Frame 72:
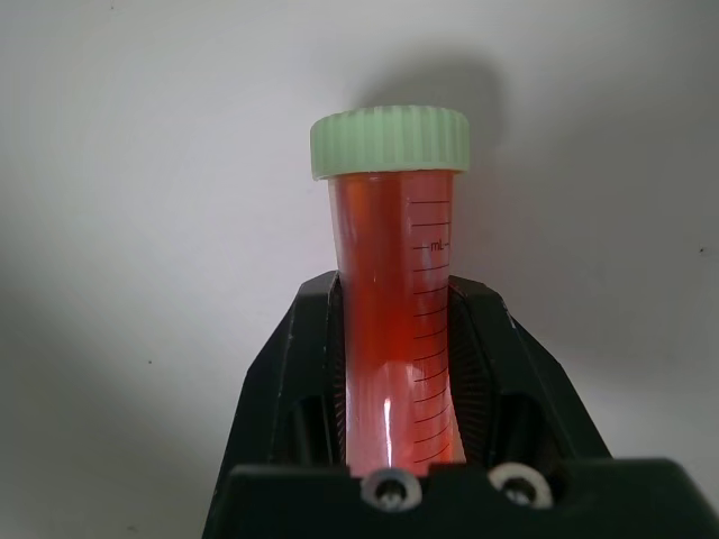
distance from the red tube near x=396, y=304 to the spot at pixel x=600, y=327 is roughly 2.2 inches
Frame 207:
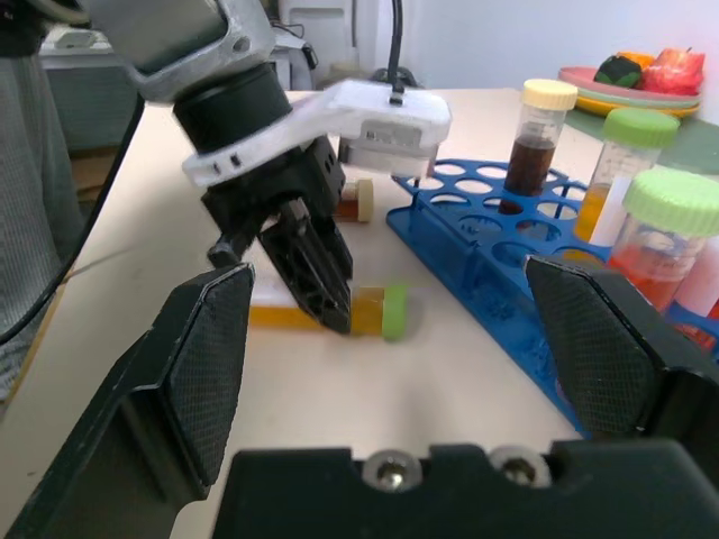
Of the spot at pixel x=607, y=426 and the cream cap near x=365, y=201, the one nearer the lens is the spot at pixel x=607, y=426.
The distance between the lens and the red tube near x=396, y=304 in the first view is 3.3 inches.
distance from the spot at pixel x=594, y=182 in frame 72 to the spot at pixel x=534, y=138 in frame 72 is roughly 0.7 inches
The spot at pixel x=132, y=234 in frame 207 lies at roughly 13.2 inches from the camera.
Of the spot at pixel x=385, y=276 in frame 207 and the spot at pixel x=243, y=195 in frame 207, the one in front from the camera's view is the spot at pixel x=243, y=195 in frame 207.
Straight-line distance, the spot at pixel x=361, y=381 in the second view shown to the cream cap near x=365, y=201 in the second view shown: 6.5 inches.
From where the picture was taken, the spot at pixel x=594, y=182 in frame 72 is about 3.9 inches away.
